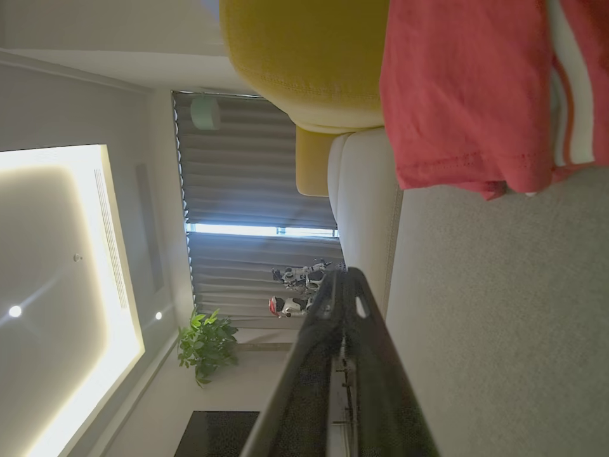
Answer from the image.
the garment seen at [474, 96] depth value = 148 millimeters.
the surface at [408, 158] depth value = 214 millimeters.
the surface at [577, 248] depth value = 130 millimeters.
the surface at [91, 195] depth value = 3029 millimeters.
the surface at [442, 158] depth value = 185 millimeters.
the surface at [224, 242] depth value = 4188 millimeters.
